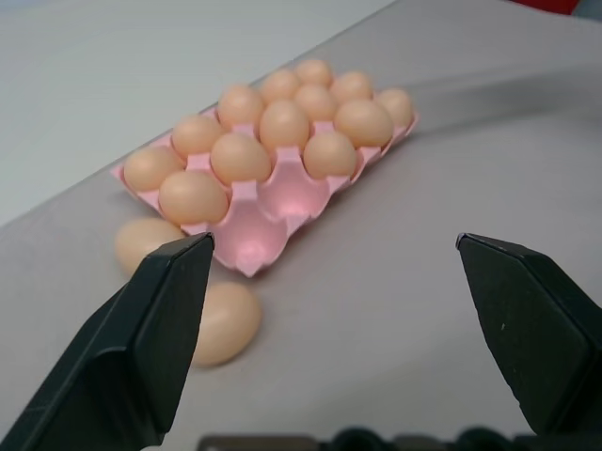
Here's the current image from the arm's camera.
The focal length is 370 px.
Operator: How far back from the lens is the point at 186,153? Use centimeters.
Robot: approx. 27.3 cm
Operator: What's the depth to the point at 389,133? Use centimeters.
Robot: approx. 29.3 cm
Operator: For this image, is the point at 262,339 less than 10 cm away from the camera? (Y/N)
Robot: N
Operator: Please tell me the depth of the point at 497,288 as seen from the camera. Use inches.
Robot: approx. 3.4 in
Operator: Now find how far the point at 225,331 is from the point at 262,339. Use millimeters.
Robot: approx. 31 mm
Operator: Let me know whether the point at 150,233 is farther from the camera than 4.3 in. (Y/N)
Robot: Y
